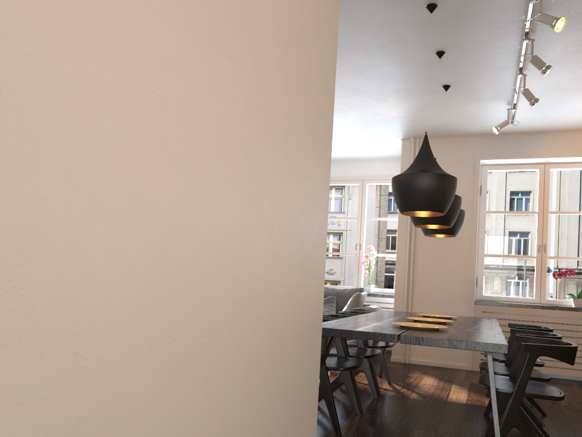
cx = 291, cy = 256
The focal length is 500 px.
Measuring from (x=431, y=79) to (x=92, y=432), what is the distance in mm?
4564

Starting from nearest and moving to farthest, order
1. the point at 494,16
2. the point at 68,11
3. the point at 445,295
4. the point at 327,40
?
the point at 68,11 < the point at 327,40 < the point at 494,16 < the point at 445,295

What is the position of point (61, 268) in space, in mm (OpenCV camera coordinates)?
(-225, 12, 493)

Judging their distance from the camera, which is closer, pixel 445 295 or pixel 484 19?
pixel 484 19

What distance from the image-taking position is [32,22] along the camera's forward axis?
452 millimetres

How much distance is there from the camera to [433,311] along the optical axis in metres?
6.09

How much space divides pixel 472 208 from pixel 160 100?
19.2 feet

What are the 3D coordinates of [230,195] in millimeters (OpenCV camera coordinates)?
(-98, -98, 812)

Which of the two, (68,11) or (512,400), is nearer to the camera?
(68,11)

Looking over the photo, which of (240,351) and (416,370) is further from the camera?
(416,370)

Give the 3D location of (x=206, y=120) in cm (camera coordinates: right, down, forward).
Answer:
(-12, -20, 73)

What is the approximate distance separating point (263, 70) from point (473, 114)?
195 inches

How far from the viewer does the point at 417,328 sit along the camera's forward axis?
3.14 meters

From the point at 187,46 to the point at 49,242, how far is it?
35 centimetres

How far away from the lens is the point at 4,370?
439mm

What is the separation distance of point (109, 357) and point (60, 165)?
215 mm

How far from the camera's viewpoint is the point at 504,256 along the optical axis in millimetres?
6069

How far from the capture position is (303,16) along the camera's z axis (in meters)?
1.09

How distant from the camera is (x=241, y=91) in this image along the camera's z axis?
83cm

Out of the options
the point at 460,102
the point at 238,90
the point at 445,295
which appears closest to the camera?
the point at 238,90

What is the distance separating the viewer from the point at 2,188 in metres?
0.43

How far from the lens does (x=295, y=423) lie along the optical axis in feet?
3.73

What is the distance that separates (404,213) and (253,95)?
262 cm
